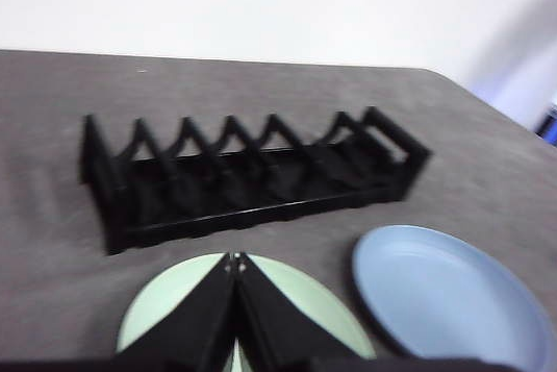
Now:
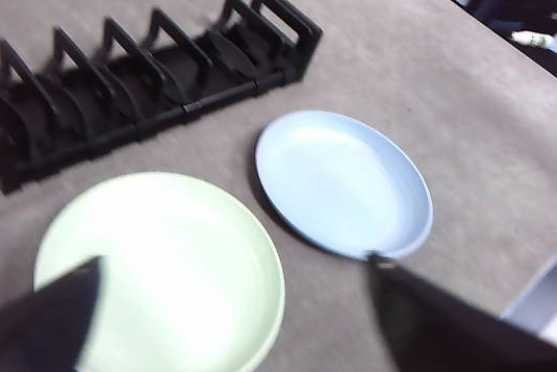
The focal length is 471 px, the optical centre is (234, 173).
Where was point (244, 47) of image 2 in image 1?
[348, 161]
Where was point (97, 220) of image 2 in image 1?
hidden
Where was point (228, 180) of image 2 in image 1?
[322, 277]
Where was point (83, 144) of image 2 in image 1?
[187, 219]
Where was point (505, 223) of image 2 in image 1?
out of view
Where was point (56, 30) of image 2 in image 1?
[187, 119]
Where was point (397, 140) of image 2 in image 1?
[512, 274]
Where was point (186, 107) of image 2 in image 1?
[287, 205]
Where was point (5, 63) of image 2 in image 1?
[137, 140]
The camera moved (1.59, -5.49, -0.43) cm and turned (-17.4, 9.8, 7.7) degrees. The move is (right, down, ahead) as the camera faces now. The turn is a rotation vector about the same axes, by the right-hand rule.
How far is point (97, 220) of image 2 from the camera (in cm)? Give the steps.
Match in image 1: hidden, so can't triangulate
Estimated depth ≈ 41.4 cm
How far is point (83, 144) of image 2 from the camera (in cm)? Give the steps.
Match in image 1: (187, 219)
Lens distortion: small
With the camera's turn undone = (187, 219) rotated by (17.4, -9.8, -7.7) degrees = (99, 86)
Shift in y = 86 - 144 = -58 px
Pixels from centre = 86 - 173 = -87 px
Depth = (focal length · move down - pixels from centre · move ahead) / shift = (471 · (-5.49) - (-87) · (-0.43)) / (-58) = (-2585.79 - 37.41) / (-58) = -2623.2 / (-58) = 45.2 cm
